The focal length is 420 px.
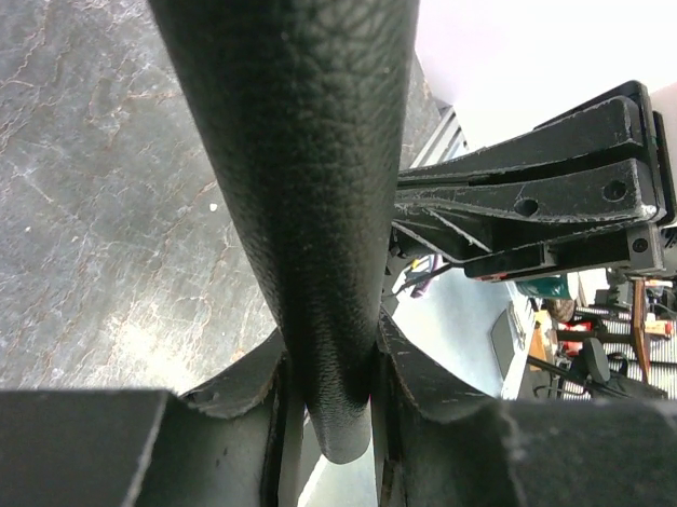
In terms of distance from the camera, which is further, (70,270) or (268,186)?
(70,270)

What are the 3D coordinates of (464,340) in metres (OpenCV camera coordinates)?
(0.219, 0.151, 0.729)

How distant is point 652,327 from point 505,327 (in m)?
2.901

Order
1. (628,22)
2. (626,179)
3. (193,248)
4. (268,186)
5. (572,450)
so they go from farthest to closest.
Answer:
(628,22) → (193,248) → (626,179) → (268,186) → (572,450)

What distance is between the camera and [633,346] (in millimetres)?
3009

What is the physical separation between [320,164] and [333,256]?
0.018 m

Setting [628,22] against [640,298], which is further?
[640,298]

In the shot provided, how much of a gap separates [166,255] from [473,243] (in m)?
0.235

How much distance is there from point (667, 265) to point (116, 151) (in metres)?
0.361

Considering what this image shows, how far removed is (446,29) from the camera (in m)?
0.655

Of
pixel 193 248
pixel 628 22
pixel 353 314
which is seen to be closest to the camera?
pixel 353 314

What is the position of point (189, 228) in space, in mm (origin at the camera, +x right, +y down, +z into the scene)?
(-123, -21, 349)

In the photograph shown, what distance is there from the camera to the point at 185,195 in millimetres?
349

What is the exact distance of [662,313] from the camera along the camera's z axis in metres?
3.218

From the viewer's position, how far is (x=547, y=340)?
2.844 m

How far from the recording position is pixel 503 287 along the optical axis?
888 mm

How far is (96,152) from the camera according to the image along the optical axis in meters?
0.298

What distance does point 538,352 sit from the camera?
2746 millimetres

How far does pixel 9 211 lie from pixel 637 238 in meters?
0.337

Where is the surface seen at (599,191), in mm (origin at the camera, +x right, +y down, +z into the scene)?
(104, -25, 166)

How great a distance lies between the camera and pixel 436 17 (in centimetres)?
64.8

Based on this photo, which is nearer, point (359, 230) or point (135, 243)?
point (359, 230)

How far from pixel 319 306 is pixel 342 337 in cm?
1.4
